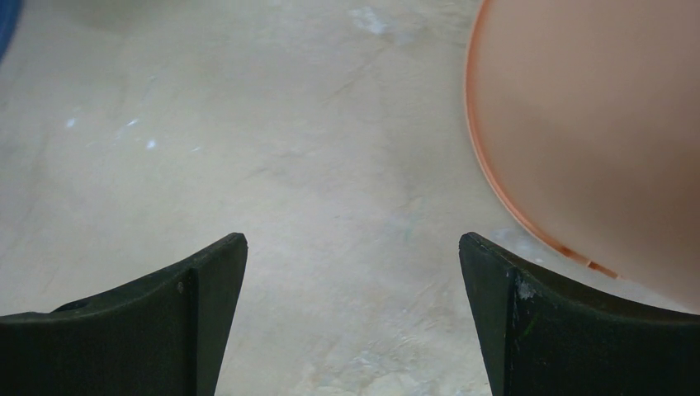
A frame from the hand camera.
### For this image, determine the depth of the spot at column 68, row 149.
It's roughly 276 mm from the lens.

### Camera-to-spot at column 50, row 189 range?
I'd say 282 mm.

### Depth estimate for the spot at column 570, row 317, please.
Its depth is about 73 mm.

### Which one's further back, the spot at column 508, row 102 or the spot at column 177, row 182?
The spot at column 177, row 182 is further.

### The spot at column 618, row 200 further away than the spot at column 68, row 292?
No

